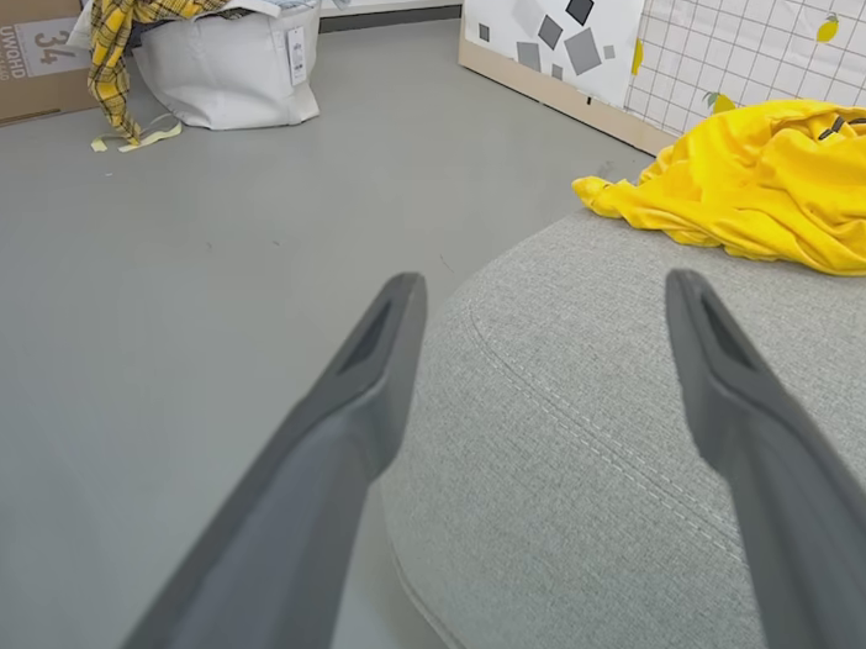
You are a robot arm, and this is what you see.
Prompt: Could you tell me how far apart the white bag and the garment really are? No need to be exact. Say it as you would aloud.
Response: One hundred six centimetres.

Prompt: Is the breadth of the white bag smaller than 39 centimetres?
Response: Yep.

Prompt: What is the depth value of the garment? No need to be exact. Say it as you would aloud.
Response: Thirty-six centimetres.

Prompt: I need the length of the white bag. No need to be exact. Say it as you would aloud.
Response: Thirty-three centimetres.

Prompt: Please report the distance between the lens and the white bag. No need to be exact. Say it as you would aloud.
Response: One hundred eight centimetres.

